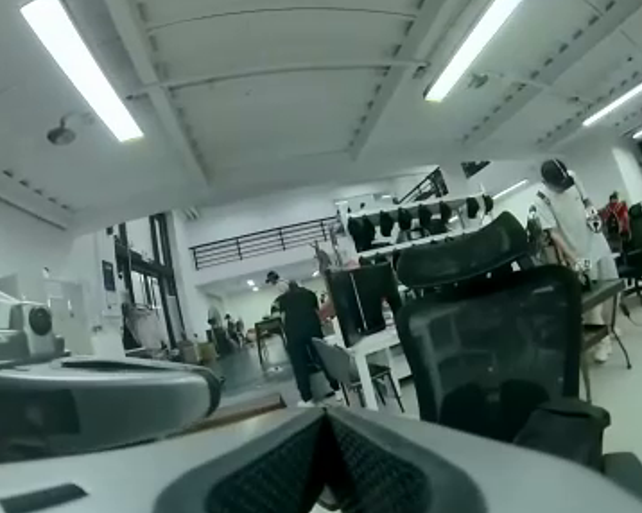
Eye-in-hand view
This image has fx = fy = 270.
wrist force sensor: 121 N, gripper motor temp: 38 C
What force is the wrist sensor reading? The wrist force sensor reads 121 N.
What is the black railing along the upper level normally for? Keeping people from falling off
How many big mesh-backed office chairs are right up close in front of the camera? Just one
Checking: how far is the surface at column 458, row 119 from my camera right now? 3.13 m
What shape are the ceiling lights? They're long, straight, narrow strips.
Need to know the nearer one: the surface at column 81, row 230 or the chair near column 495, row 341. the chair near column 495, row 341
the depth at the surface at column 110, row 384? 0.08 m
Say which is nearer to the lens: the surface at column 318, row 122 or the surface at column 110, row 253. the surface at column 318, row 122
